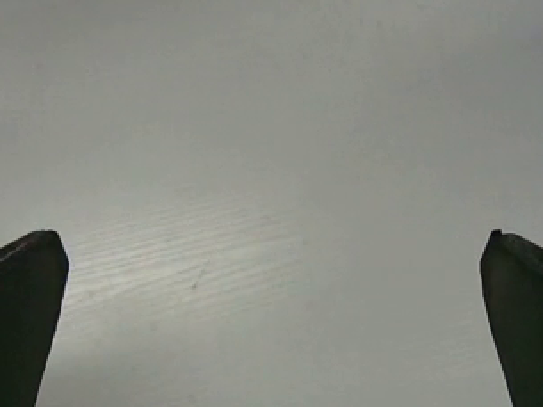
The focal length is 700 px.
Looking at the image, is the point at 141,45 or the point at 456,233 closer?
the point at 456,233

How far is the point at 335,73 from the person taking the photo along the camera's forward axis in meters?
0.469

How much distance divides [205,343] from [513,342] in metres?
0.323

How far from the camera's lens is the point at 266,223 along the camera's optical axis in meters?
0.450

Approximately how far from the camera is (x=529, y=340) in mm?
123

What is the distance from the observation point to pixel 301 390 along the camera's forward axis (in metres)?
0.418

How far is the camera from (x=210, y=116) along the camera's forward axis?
1.572 ft

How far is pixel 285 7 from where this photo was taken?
49.1cm

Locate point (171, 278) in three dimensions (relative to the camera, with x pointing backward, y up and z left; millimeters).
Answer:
(-453, -47, 64)

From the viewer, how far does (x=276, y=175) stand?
1.500 feet

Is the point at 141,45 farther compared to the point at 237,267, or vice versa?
the point at 141,45

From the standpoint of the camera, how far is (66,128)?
49.9 centimetres

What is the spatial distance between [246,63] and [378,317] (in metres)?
0.195

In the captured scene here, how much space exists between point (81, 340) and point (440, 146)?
0.259 metres

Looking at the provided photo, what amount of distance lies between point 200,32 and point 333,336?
23.3cm

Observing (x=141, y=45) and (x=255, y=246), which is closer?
(x=255, y=246)

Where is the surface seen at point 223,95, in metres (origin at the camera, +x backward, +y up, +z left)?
(-0.482, 0.075, 0.033)

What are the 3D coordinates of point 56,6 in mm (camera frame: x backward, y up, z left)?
(-532, 153, 167)

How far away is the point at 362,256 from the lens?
1.417 ft

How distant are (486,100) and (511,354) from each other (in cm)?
33.7

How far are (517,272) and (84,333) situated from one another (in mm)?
372
